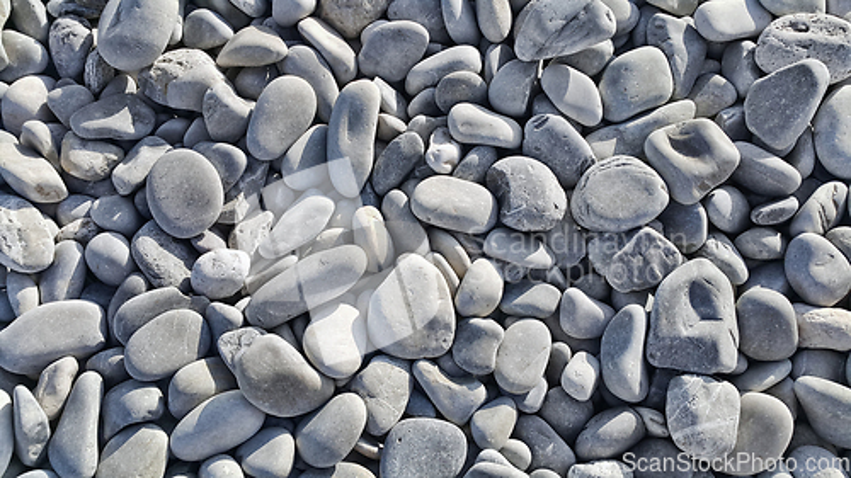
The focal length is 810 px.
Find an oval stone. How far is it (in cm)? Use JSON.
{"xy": [618, 196], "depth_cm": 43.4}
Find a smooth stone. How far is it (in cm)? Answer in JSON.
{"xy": [307, 284], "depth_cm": 42.6}
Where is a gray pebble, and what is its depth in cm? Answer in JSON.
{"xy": [700, 310], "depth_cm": 42.6}
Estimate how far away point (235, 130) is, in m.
0.458
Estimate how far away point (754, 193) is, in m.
0.452
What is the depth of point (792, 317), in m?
0.422
